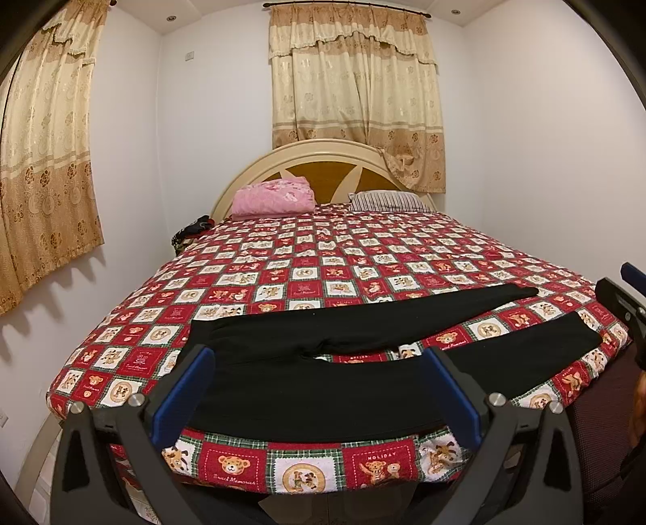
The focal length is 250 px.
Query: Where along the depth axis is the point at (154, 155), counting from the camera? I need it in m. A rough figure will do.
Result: Somewhere near 1.68 meters.
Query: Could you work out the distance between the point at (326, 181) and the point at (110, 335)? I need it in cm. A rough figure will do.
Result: Roughly 179 centimeters in a straight line.
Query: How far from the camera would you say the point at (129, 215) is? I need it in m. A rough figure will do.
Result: Its depth is about 1.44 meters.
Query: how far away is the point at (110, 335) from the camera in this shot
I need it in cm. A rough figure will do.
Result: I'd say 46 centimeters.
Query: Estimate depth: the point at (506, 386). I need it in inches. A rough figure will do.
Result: About 10 inches.
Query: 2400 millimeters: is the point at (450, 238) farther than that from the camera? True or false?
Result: false
